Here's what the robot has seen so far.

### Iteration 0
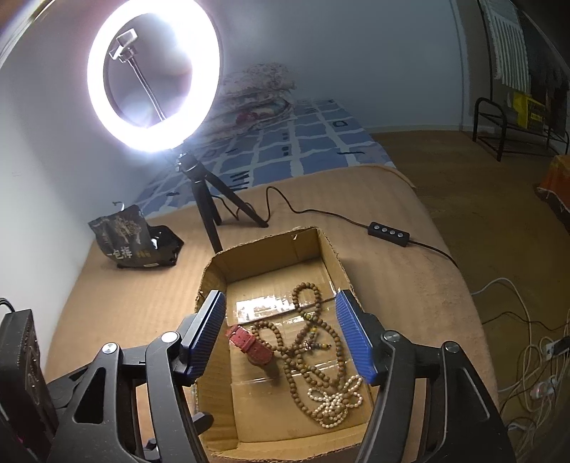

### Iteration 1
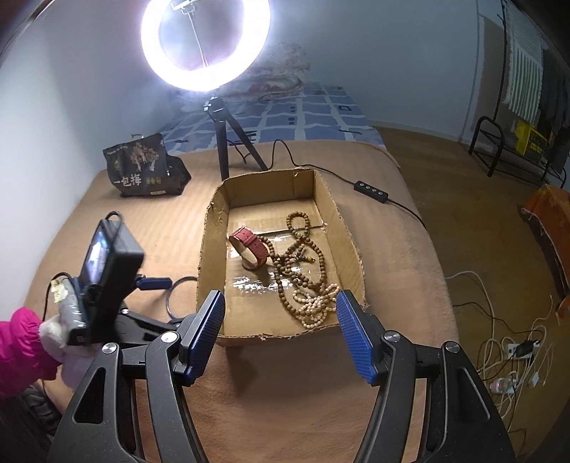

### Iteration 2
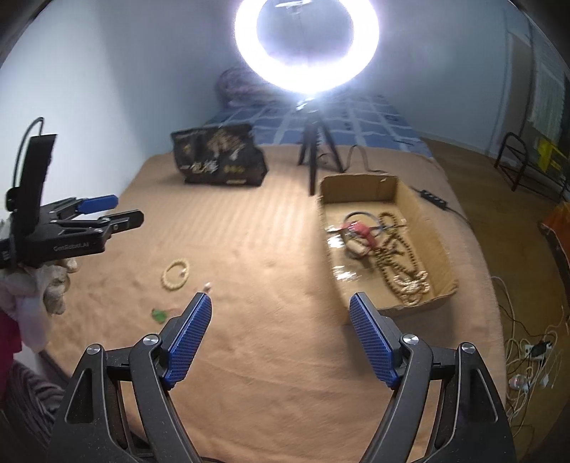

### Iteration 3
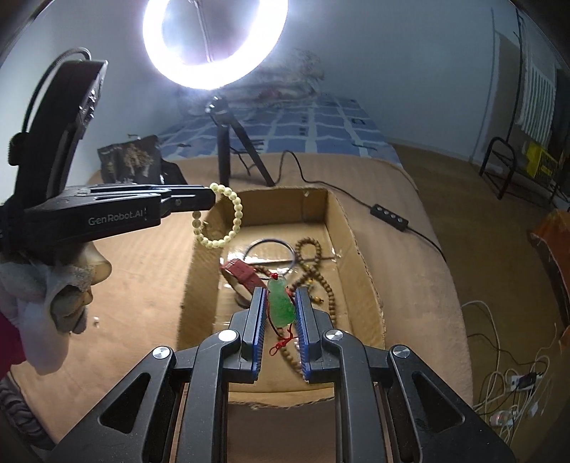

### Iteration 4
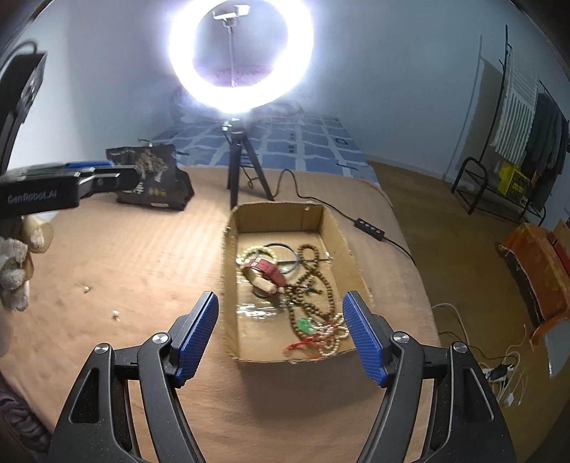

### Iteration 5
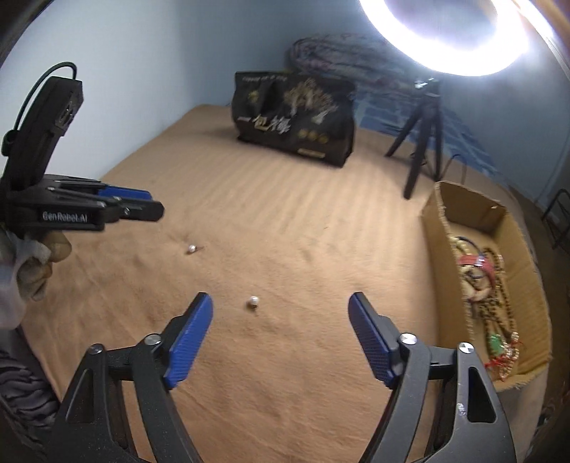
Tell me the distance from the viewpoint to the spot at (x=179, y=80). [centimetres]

Roughly 46.0cm.

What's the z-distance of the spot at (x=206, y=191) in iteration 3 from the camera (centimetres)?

Roughly 16.8cm.

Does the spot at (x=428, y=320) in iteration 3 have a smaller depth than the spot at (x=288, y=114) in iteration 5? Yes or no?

Yes.

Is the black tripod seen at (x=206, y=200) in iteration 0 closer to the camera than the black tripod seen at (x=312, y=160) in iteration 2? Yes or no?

Yes.

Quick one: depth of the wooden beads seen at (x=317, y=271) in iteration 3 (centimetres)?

Roughly 26.6cm.

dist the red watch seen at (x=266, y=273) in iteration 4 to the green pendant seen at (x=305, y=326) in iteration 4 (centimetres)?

Roughly 8.8cm.

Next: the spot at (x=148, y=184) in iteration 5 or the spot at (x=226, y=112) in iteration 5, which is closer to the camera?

The spot at (x=148, y=184) in iteration 5.

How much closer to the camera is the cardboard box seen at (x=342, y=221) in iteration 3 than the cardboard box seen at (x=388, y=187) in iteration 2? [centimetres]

12.9cm.

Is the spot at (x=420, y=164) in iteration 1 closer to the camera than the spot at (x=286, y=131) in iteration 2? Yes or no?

No.

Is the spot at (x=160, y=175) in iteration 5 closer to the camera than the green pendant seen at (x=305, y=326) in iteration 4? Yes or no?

No.

